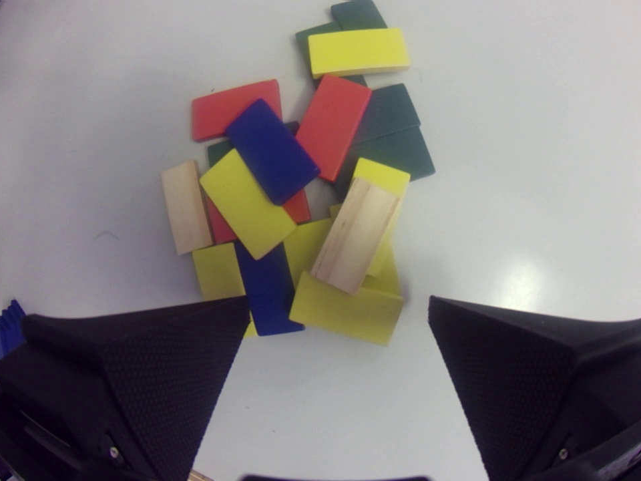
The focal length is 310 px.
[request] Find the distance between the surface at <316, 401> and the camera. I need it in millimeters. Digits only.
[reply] 160
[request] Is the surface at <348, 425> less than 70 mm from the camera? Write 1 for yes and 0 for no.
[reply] 0
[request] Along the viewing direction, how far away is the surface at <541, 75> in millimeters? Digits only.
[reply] 136
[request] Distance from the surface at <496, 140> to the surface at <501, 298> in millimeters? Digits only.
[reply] 88
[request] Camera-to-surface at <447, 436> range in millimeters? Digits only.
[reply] 149
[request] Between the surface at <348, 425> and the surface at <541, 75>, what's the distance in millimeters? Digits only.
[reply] 250
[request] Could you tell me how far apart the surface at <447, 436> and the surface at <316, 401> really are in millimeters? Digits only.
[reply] 85
